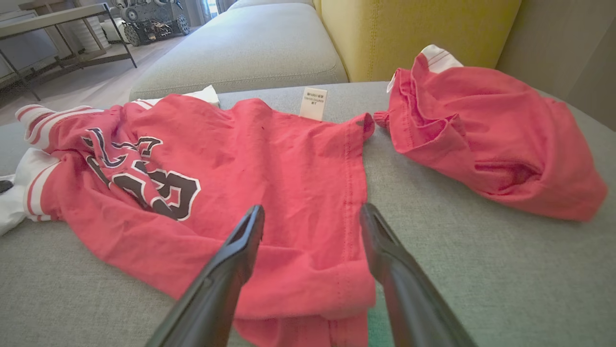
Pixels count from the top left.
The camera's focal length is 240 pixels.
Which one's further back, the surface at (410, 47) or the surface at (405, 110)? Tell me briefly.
That's the surface at (410, 47).
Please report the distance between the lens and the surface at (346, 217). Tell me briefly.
Roughly 175 millimetres from the viewpoint.
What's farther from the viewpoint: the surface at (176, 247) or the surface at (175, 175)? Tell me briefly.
Probably the surface at (175, 175).
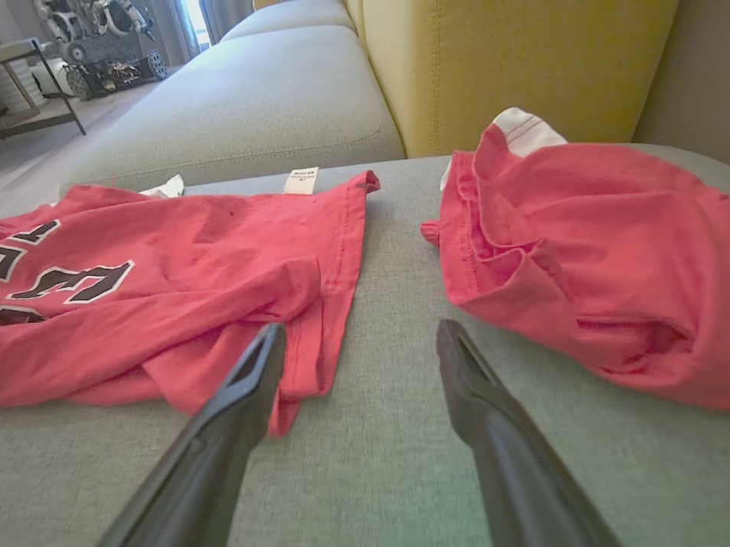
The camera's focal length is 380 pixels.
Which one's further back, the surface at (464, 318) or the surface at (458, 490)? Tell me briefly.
That's the surface at (464, 318).
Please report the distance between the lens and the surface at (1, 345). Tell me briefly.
Roughly 169 millimetres from the viewpoint.
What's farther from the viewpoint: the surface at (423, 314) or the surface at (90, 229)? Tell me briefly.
Probably the surface at (90, 229).
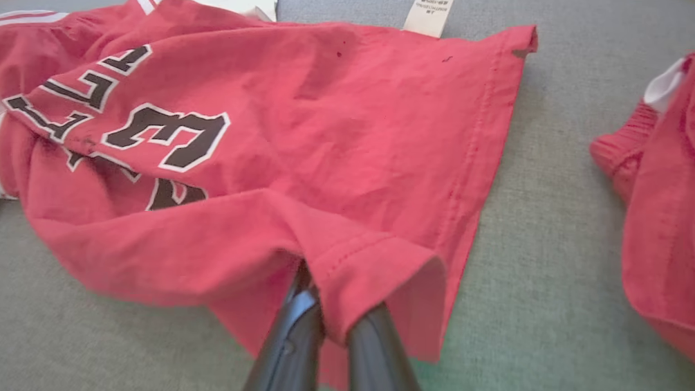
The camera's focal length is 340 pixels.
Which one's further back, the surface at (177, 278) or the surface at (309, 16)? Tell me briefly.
That's the surface at (309, 16).
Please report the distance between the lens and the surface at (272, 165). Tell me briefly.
Roughly 171 millimetres from the viewpoint.
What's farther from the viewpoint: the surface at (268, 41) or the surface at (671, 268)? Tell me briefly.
Probably the surface at (268, 41).
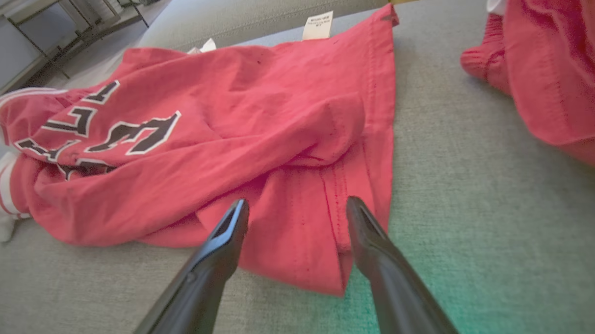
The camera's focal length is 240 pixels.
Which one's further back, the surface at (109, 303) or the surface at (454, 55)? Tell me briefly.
That's the surface at (454, 55).
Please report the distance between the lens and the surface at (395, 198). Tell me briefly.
Roughly 118 millimetres from the viewpoint.
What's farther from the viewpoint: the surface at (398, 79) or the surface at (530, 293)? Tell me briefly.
Probably the surface at (398, 79).
